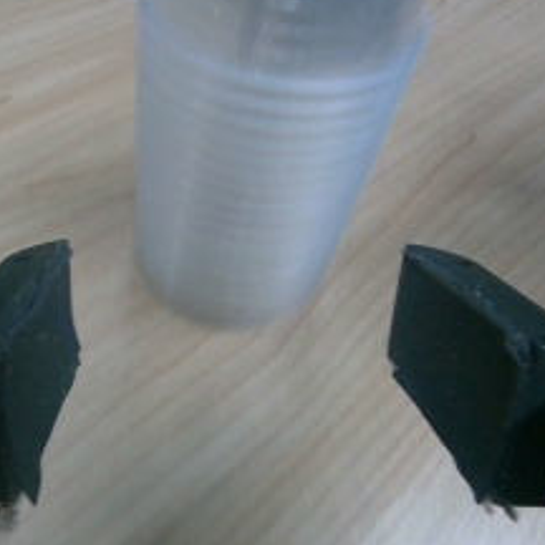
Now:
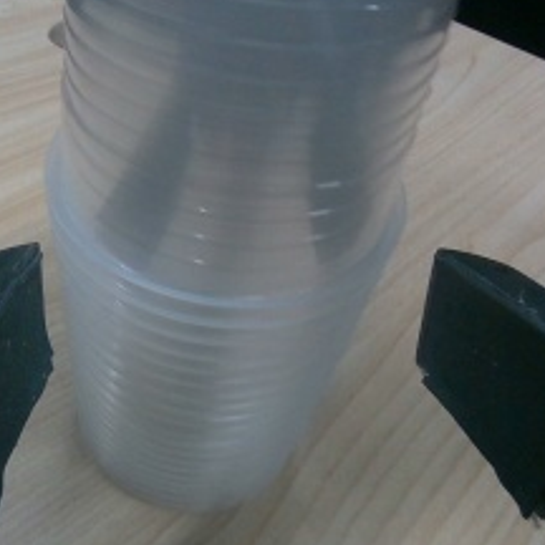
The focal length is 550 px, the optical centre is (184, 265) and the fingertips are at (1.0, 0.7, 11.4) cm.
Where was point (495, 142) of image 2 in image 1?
[505, 46]
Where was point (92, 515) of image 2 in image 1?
[143, 330]
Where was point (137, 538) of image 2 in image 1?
[182, 347]
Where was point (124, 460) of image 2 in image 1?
[175, 275]
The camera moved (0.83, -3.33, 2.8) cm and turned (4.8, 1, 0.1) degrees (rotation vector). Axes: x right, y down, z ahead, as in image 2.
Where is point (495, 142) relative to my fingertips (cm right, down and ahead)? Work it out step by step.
Same point in image 1: (505, 46)
Lens distortion: small
With the camera's turn undone = (505, 46) rotated by (-4.8, -1, -0.1) degrees = (483, 99)
Shift in y = 99 − 142 = -43 px
Pixels from centre = 99 − 265 = -166 px
Depth = (focal length × move down − pixels from centre × move ahead) ÷ shift = (550 × (-3.33) − (-166) × 2.8) ÷ (-43) = (-1831.5 − (-464.8)) ÷ (-43) = -1366.7 ÷ (-43) = 31.8 cm
Right of the camera ≈ 18.2 cm
Down from the camera ≈ -7.1 cm
From the fingertips = (right, down, depth) − fingertips = (18.2, -7.1, 31.8) − (1.0, 0.7, 11.4) = (17.2, -7.8, 20.4) cm
Between the fingers? no
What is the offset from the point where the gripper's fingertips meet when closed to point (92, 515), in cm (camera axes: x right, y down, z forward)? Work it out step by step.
Same point in image 1: (143, 330)
Lens distortion: small
With the camera's turn undone = (143, 330) rotated by (-4.8, -1, -0.1) degrees = (133, 378)
Shift in y = 378 − 515 = -137 px
Pixels from centre = 378 − 265 = 113 px
Depth = (focal length × move down − pixels from centre × move ahead) ÷ shift = (550 × (-3.33) − 113 × 2.8) ÷ (-137) = (-1831.5 − 316.4) ÷ (-137) = -2147.9 ÷ (-137) = 15.7 cm
Right of the camera = (x − centre x) × depth ÷ focal length = (92 − 184) × 15.7 ÷ 550 = -2.6 cm
Down from the camera = (y − centre y) × depth ÷ focal length = (515 − 265) × 15.7 ÷ 550 = 7.1 cm
From the fingertips = (right, down, depth) − fingertips = (-2.6, 7.1, 15.7) − (1.0, 0.7, 11.4) = (-3.6, 6.4, 4.3) cm
Between the fingers? no
